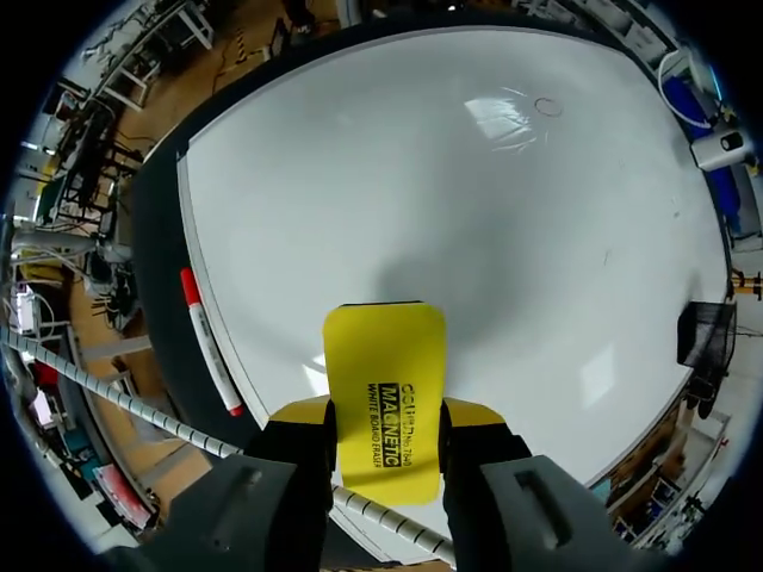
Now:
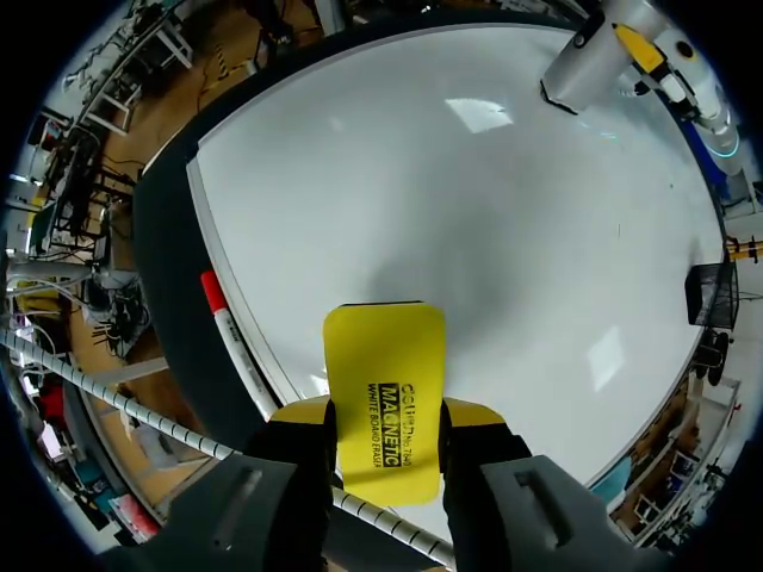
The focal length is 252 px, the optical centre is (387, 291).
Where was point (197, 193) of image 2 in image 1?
[183, 192]
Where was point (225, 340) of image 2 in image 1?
[197, 332]
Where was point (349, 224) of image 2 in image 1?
[307, 236]
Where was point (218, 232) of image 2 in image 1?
[197, 233]
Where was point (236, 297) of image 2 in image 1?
[208, 295]
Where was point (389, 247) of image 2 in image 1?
[340, 262]
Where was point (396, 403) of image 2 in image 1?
moved
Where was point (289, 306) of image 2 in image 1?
[249, 309]
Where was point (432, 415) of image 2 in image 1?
moved
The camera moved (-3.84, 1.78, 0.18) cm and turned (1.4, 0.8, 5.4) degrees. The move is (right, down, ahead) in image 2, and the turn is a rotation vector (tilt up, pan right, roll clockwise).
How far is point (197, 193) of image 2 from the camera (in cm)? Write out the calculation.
Same point in image 1: (183, 192)
Lens distortion: too large to triangulate
Estimated depth ≈ 18.3 cm
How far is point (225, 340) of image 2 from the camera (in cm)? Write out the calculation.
Same point in image 1: (197, 332)
Lens distortion: too large to triangulate
Estimated depth ≈ 17.4 cm
